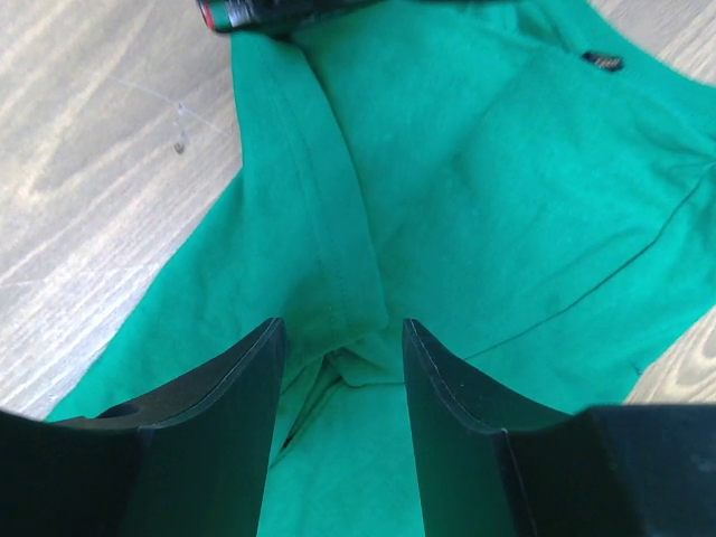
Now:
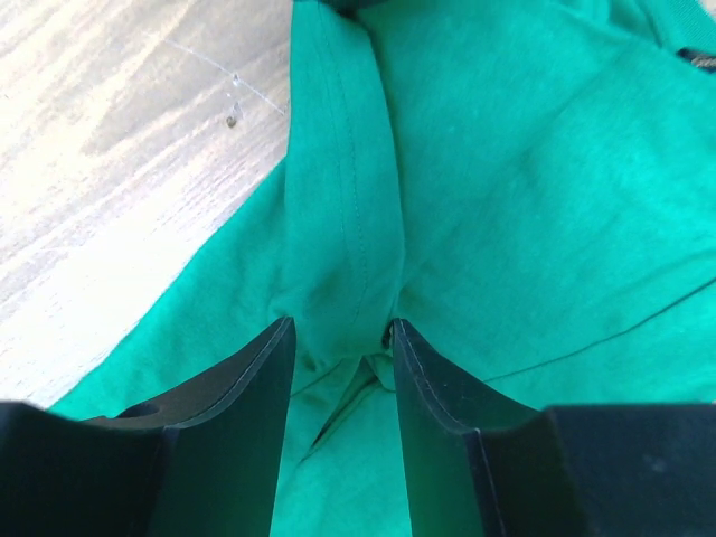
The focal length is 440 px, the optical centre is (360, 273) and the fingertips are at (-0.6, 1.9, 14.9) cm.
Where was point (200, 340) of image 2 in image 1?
[169, 357]
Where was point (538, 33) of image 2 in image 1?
[457, 45]
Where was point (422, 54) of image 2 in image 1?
[355, 71]
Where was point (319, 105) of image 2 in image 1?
[269, 121]
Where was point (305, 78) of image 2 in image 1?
[252, 100]
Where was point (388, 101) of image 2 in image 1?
[334, 111]
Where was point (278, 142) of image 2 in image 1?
[226, 164]
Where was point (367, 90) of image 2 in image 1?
[313, 103]
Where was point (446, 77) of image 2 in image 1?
[379, 90]
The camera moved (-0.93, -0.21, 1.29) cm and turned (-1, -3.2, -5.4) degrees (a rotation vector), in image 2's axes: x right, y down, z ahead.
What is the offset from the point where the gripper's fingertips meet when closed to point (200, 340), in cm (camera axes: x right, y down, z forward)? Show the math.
Same point in image 1: (169, 357)
Lens distortion: small
With the camera's turn undone = (169, 357) rotated by (1, 3.2, 5.4) degrees = (192, 331)
Parallax in y = 331 - 340 = -9 px, too small to triangulate
Depth ≈ 18.1 cm
Right of the camera = (x - centre x) * depth / focal length = (200 - 360) * 18.1 / 440 = -6.6 cm
Down from the camera = (y - centre y) * depth / focal length = (340 - 273) * 18.1 / 440 = 2.8 cm
Offset = (right, down, depth) - fingertips = (-6.6, 2.8, 18.1) - (-0.6, 1.9, 14.9) = (-6.0, 0.9, 3.2) cm
Is that point where the fingertips would close? no
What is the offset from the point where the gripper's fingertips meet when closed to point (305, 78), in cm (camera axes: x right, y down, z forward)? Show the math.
Same point in image 1: (252, 100)
Lens distortion: too large to triangulate
Depth ≈ 15.2 cm
Right of the camera = (x - centre x) * depth / focal length = (305 - 360) * 15.2 / 440 = -1.9 cm
Down from the camera = (y - centre y) * depth / focal length = (78 - 273) * 15.2 / 440 = -6.7 cm
Offset = (right, down, depth) - fingertips = (-1.9, -6.7, 15.2) - (-0.6, 1.9, 14.9) = (-1.3, -8.6, 0.3) cm
Is that point where the fingertips would close? no
